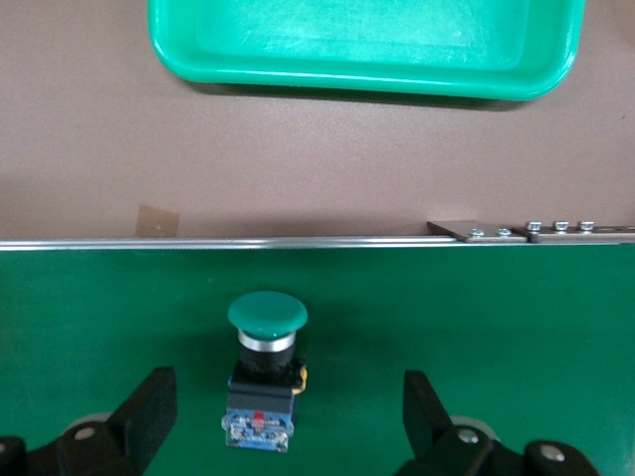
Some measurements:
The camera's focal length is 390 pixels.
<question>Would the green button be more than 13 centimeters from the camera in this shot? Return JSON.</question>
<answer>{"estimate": true}</answer>
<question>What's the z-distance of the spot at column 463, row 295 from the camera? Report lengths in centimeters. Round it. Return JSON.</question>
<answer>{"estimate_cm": 21}</answer>
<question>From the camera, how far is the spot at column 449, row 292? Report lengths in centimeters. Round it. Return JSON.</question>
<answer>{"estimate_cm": 21}</answer>
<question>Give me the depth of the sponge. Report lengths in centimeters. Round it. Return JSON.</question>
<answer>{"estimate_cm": null}</answer>
